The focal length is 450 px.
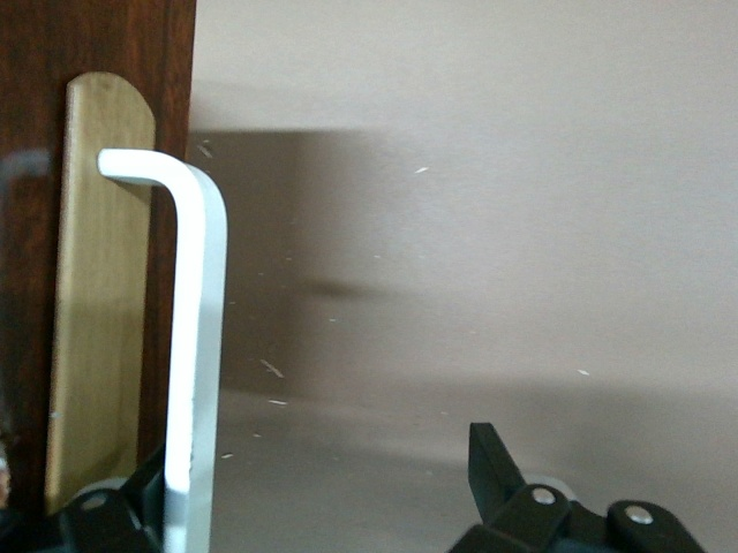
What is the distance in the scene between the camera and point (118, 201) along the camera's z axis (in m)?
0.120

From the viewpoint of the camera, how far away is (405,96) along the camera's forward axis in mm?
258

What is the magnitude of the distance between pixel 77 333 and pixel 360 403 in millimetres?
178

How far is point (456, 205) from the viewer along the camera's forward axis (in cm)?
25.3

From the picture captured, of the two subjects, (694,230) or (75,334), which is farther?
(694,230)

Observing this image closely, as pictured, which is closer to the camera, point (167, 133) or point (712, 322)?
point (167, 133)

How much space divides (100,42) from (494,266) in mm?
200

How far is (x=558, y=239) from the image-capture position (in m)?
0.242

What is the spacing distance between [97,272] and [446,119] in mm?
200

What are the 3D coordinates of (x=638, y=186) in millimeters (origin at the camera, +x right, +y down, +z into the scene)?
(140, -50, 234)

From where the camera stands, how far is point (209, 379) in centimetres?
10.9

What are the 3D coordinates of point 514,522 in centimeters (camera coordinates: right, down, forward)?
(2.8, 4.8, 8.7)

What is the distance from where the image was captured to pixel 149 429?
14.5 cm

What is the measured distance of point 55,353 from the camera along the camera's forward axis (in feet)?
0.359

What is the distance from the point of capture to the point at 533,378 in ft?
0.806

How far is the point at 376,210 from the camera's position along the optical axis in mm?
262

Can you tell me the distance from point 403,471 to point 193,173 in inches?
8.54

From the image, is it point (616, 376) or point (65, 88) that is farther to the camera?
point (616, 376)

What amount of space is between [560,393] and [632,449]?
0.046m

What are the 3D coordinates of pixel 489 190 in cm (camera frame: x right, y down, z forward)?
(6.5, -5.1, 24.9)

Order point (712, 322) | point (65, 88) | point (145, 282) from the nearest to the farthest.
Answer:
point (65, 88)
point (145, 282)
point (712, 322)

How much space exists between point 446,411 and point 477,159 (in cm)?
14.4

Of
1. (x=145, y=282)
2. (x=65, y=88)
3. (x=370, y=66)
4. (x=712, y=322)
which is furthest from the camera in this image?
(x=370, y=66)
